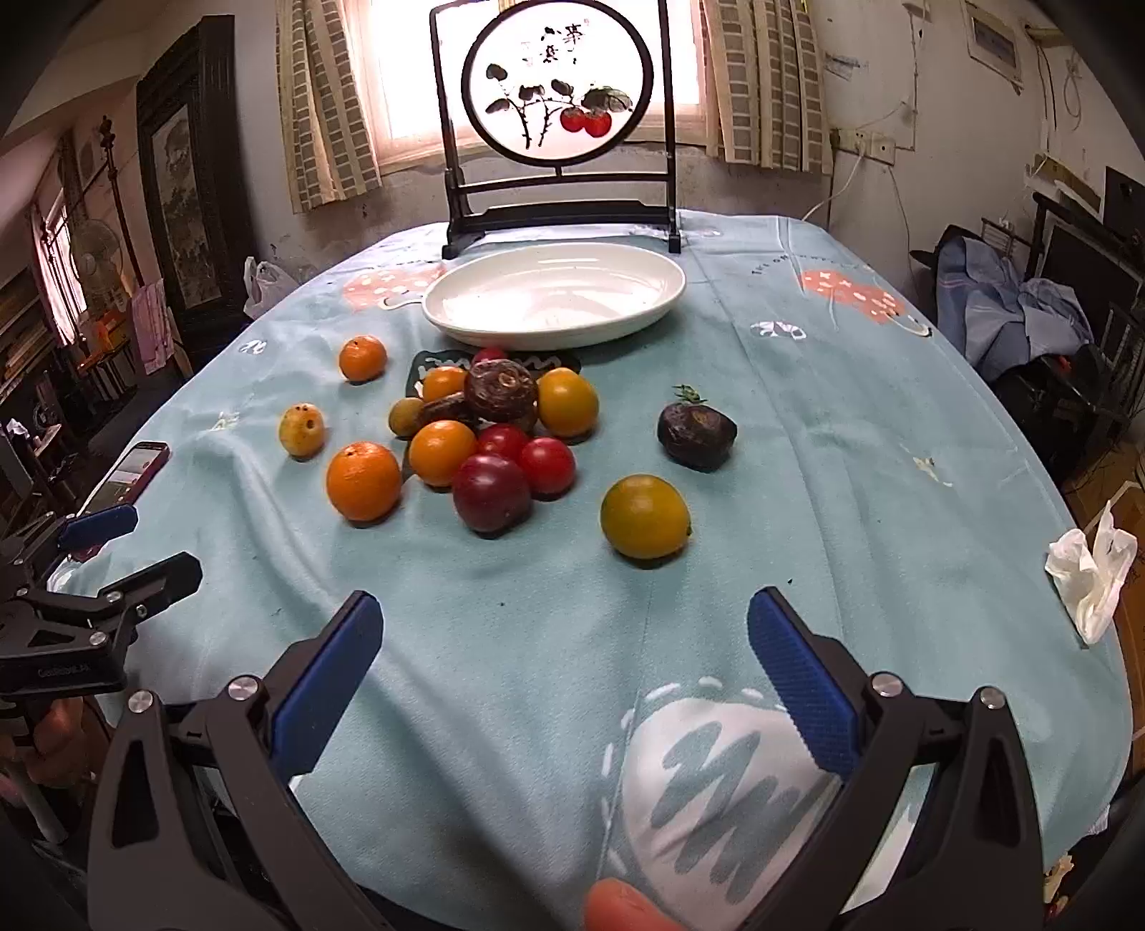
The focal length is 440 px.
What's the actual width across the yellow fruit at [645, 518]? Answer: about 3.9cm
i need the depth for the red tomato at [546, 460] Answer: about 22.8cm
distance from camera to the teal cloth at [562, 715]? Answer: about 14.4cm
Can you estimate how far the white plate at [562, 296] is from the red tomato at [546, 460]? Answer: about 27.1cm
